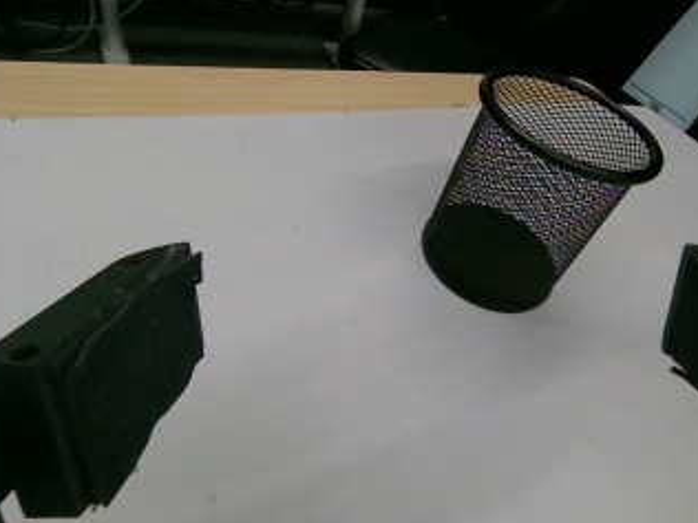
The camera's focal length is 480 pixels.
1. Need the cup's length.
That's around 12.7 centimeters.
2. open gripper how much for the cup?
About 7.6 centimeters across.
